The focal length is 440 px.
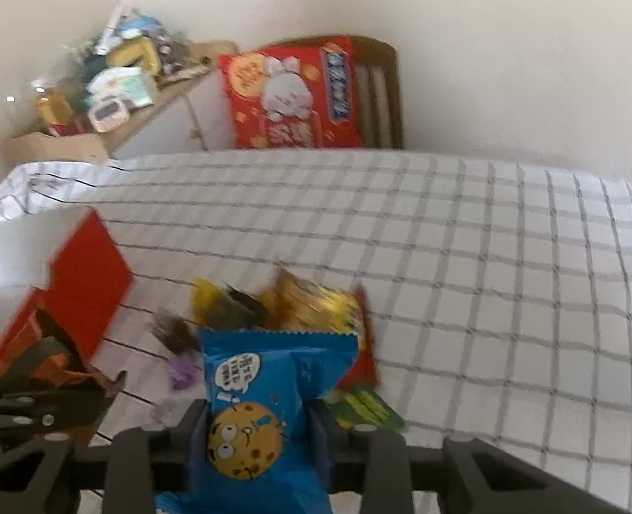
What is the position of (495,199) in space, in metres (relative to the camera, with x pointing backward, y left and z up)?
(-0.481, -0.209, 0.070)

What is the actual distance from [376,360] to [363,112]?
92.1cm

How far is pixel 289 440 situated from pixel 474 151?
1204mm

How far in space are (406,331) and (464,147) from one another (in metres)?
0.96

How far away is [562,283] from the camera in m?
0.37

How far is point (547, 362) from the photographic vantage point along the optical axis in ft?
1.03

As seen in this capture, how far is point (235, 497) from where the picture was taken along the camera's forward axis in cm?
11.0

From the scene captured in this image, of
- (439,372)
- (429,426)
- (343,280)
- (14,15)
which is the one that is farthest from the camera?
(14,15)

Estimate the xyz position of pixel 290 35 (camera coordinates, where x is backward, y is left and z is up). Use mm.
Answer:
(-1120, 53, 620)

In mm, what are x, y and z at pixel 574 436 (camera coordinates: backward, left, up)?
(-264, -195, -123)

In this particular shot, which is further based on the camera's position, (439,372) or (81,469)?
(439,372)

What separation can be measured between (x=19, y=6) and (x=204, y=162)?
0.77m

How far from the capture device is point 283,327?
313 mm

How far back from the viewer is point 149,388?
0.36m

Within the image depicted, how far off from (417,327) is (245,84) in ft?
3.05

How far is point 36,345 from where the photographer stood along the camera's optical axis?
0.604 ft

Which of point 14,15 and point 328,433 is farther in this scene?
point 14,15

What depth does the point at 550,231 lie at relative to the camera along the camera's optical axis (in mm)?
427

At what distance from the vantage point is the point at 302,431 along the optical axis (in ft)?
0.40

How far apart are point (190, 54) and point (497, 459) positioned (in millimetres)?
1337

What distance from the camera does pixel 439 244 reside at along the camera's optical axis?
440mm

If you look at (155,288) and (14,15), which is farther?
(14,15)

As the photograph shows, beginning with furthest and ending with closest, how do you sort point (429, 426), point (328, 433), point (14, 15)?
1. point (14, 15)
2. point (429, 426)
3. point (328, 433)
